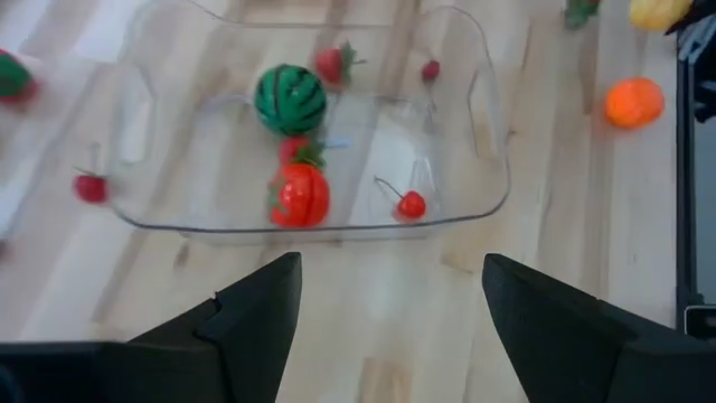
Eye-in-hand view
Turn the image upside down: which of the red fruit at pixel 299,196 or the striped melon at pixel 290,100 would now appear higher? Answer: the red fruit
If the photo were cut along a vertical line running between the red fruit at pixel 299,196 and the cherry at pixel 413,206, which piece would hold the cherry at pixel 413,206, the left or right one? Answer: right
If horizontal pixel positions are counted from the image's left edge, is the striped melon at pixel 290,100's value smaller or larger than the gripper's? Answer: smaller
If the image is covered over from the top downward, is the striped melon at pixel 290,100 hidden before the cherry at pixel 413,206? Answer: yes
